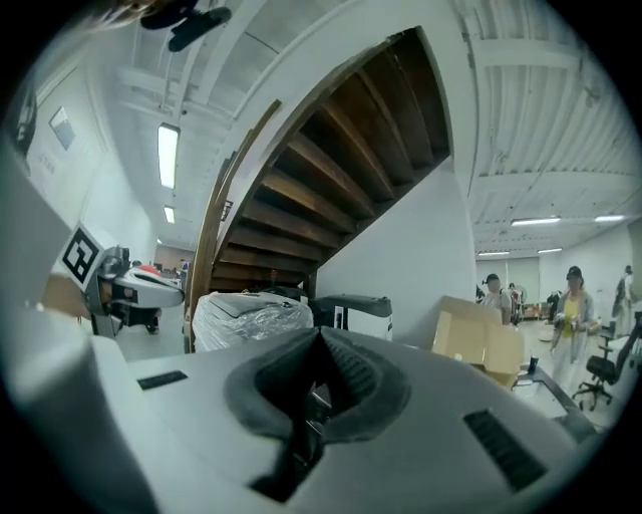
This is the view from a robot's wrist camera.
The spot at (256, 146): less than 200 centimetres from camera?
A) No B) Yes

B

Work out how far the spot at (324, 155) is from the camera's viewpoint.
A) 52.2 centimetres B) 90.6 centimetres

B

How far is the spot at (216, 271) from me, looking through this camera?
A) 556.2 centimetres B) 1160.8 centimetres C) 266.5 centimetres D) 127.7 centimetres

D

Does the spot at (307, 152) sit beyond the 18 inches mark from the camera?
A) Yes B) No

A

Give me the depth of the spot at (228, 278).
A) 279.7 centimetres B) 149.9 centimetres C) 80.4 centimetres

B

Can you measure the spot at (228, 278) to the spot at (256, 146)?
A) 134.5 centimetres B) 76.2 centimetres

A

